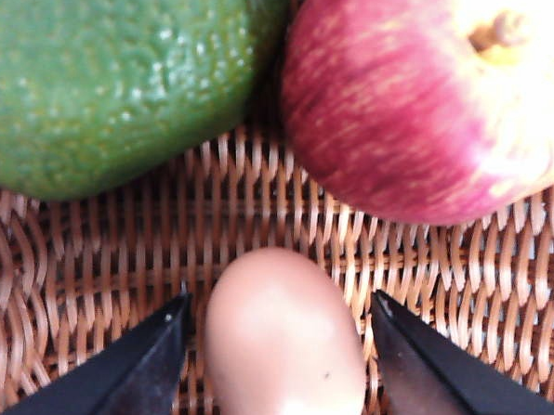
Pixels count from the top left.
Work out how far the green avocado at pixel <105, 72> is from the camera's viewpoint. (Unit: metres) Approximately 0.076 metres.
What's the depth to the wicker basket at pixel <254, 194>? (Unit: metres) It's about 0.137 metres away.
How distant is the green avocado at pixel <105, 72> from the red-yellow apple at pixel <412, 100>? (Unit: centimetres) I get 5.3 centimetres.
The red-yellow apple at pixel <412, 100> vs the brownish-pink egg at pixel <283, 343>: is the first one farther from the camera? no
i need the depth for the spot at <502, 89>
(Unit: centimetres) The camera is 6.9 centimetres from the spot at <502, 89>.
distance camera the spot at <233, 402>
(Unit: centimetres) 10.5 centimetres.
